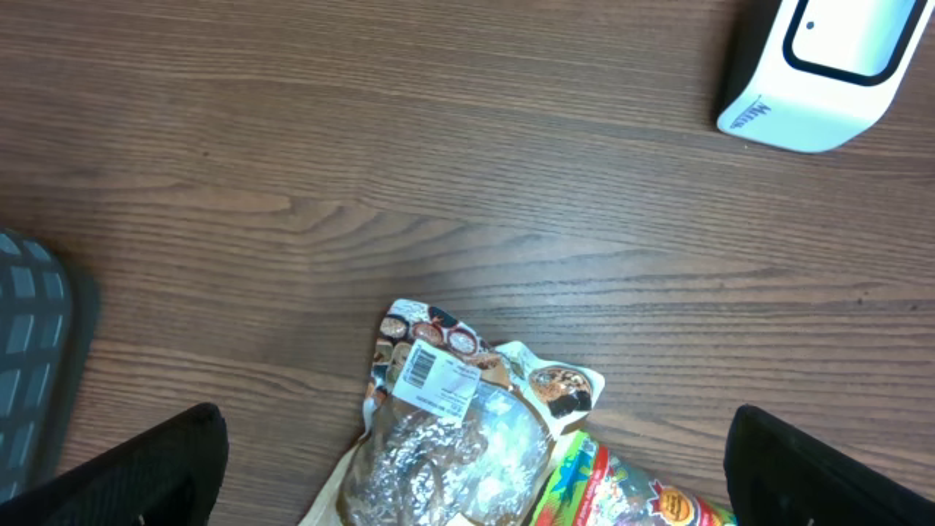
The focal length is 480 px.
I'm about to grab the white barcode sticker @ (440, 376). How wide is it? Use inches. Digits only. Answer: 1.9
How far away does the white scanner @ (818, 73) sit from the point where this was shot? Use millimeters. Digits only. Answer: 297
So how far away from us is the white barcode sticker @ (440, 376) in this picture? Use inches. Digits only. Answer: 12.1
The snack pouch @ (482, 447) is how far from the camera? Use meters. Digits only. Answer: 0.301
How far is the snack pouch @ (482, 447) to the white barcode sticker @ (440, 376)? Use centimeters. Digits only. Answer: 5.2
